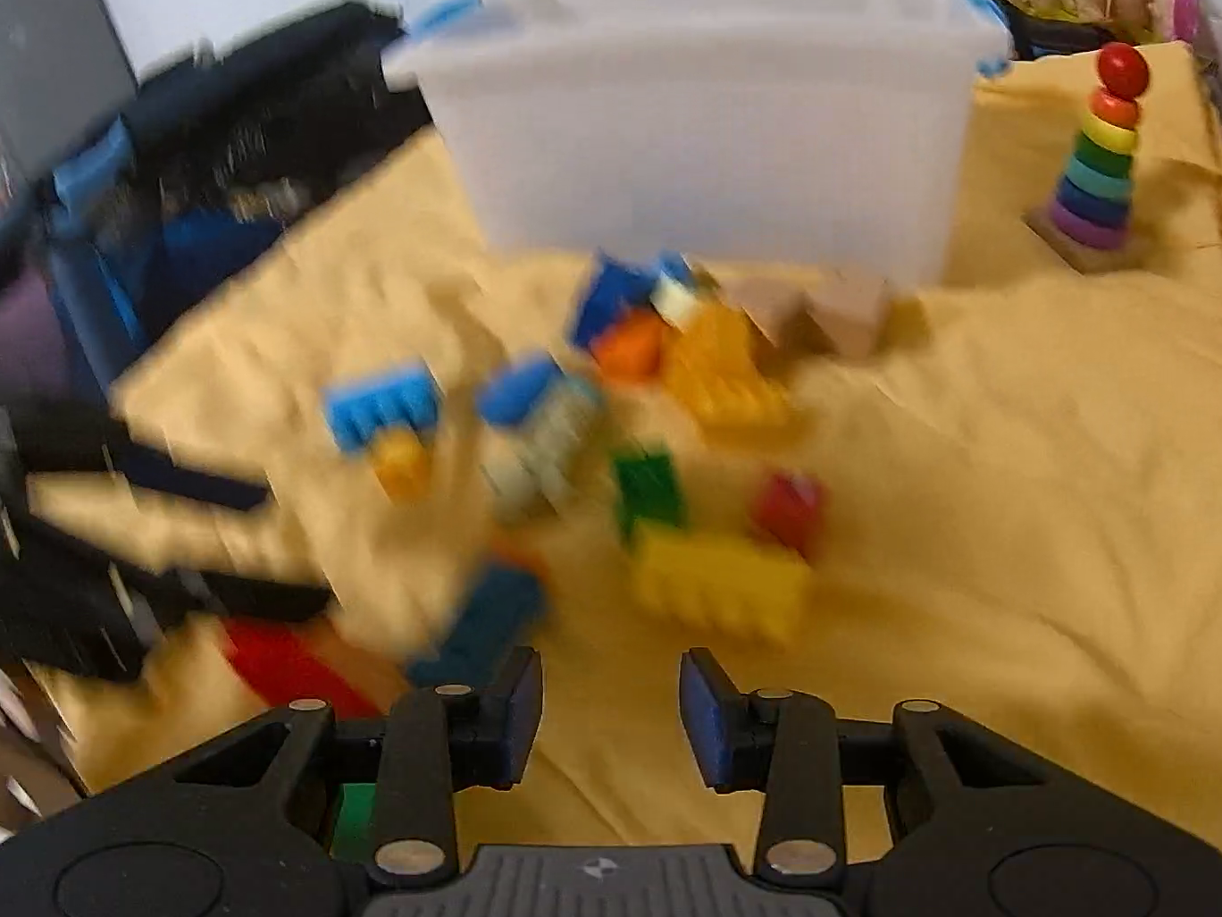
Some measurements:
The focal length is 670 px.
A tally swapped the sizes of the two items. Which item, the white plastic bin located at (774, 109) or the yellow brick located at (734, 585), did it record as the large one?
the yellow brick
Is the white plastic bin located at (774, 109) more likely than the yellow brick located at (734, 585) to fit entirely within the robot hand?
no
